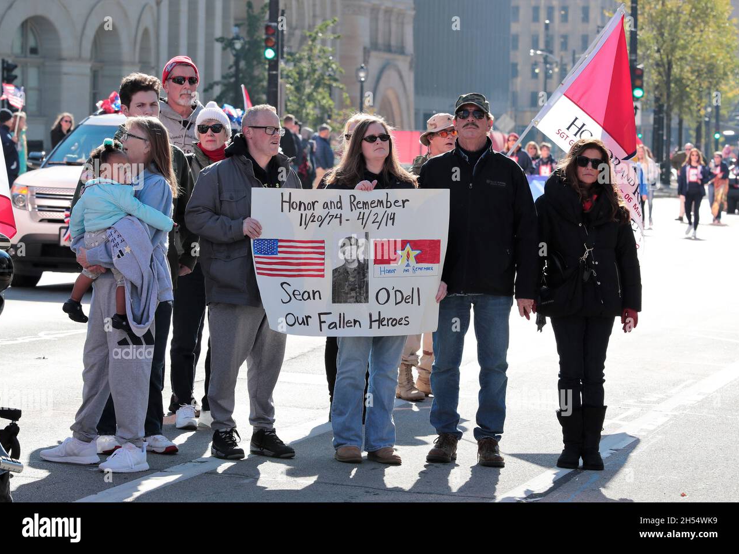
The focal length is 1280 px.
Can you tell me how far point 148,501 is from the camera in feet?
20.7

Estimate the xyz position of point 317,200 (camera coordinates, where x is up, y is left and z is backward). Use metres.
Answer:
(0.44, 0.30, -7.36)

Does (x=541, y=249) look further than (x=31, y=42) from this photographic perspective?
No

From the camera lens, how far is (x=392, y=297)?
24.3 feet

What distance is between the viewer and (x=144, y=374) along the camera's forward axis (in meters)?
7.02

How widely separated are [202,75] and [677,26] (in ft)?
83.7

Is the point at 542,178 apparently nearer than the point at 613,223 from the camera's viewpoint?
No

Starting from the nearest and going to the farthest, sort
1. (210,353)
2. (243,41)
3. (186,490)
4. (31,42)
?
(186,490) → (210,353) → (31,42) → (243,41)

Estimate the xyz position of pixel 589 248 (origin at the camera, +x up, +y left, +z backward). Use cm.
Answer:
(16, -125, -729)

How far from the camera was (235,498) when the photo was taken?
21.1ft

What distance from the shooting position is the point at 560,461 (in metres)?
7.28

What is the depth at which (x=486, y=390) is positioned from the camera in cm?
745

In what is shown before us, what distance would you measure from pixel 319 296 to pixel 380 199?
2.18ft

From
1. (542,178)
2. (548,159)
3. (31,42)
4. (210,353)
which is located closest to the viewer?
(210,353)

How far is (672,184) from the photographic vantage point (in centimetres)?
7431

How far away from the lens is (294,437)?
802cm

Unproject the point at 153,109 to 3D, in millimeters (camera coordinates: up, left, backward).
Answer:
(1042, 1348, -8000)

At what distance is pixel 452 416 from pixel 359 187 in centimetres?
143

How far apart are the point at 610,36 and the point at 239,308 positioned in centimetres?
442

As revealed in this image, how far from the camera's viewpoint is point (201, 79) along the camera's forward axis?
171 feet

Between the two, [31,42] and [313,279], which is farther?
[31,42]

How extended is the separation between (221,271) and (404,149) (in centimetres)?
3327
